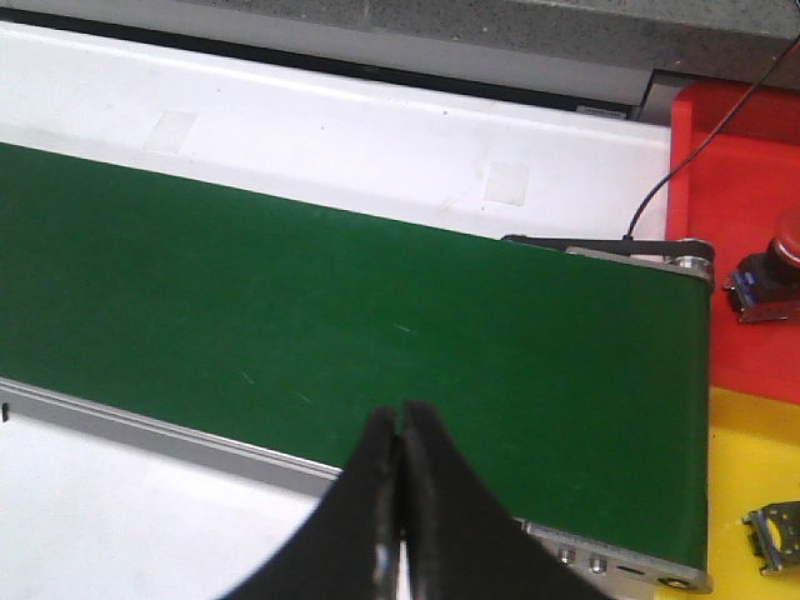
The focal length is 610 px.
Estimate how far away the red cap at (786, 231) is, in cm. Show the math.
Physical size ≈ 2.9 cm
Edges: (786, 210), (786, 261)
Size in the image = 261 - 210 = 51 px
Depth = focal length · physical size / size in the image = 610 · 2.9 / 51 = 34.7 cm
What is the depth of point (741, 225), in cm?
43.5
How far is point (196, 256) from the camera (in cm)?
35.4
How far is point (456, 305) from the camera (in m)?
0.330
